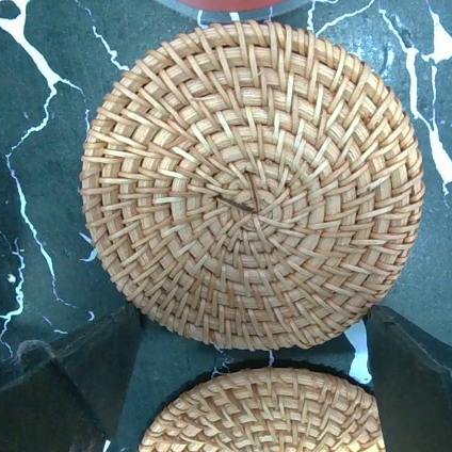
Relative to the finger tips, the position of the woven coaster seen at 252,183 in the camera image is higher.
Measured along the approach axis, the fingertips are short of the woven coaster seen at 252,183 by 0.010 m.
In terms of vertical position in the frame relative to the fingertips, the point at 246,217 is further up.
